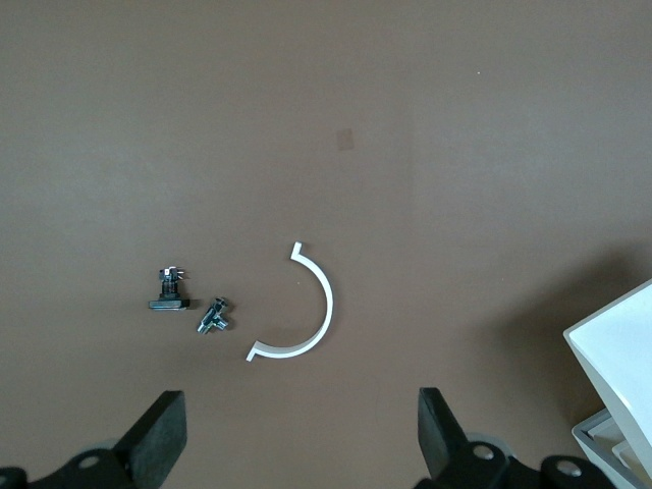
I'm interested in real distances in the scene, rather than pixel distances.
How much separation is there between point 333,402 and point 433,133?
43.5cm

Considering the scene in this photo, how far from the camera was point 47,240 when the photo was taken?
0.602 metres

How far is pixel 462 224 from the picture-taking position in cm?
58.5

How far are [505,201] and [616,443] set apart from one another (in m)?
0.388

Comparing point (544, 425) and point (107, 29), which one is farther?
point (544, 425)

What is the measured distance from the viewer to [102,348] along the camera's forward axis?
61.6cm

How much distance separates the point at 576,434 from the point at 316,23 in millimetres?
718

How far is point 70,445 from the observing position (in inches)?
24.85

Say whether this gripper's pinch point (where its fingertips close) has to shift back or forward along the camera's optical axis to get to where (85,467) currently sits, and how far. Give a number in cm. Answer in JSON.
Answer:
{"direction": "back", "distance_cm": 6.3}

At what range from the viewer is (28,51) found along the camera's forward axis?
57.7cm

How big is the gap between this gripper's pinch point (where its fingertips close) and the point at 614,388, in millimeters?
406

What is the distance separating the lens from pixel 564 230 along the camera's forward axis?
58.2 centimetres

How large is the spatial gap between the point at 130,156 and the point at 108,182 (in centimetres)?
5.3

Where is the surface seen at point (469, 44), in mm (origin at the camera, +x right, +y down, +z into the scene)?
(201, -293, 561)

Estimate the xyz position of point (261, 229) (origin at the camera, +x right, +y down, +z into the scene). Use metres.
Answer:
(-0.102, -0.029, 0.593)

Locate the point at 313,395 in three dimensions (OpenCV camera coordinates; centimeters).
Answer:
(-2.5, 22.9, 61.4)

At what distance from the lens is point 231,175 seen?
23.10 inches

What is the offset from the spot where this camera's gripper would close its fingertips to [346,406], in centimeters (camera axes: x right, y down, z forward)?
(3.8, 18.4, 45.0)

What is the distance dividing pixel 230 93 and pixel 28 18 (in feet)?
1.028

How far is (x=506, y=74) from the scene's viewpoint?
56.4cm

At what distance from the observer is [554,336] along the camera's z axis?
1.959 feet

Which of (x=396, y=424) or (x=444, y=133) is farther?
(x=396, y=424)

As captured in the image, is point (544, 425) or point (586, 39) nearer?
point (586, 39)

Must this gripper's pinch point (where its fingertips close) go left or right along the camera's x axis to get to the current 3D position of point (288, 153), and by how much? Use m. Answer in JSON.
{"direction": "left", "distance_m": 0.049}

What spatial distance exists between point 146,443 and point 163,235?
1.716ft
